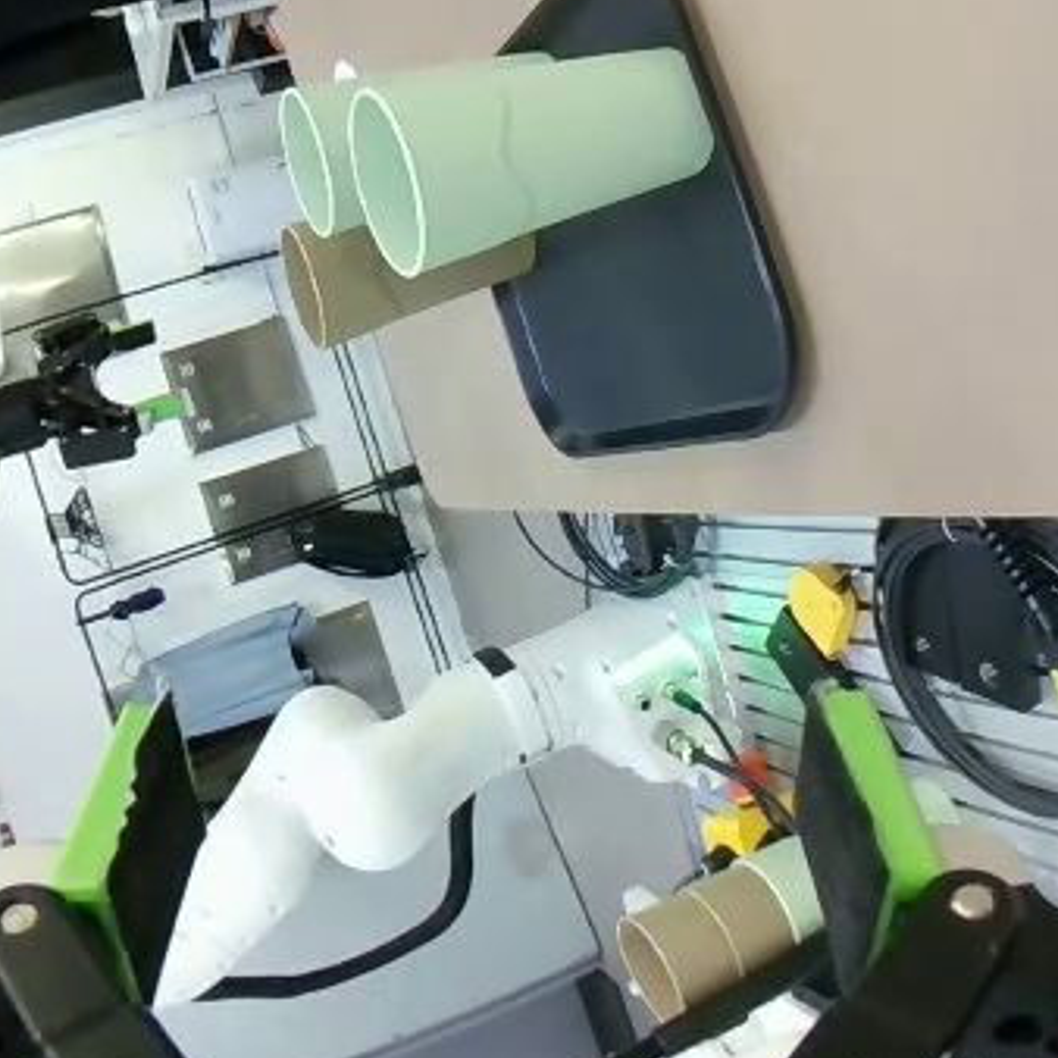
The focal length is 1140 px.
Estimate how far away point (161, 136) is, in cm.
421.8
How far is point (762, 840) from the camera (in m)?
0.908
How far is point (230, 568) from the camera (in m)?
4.018
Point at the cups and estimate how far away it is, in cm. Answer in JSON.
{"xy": [530, 158], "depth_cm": 48.5}
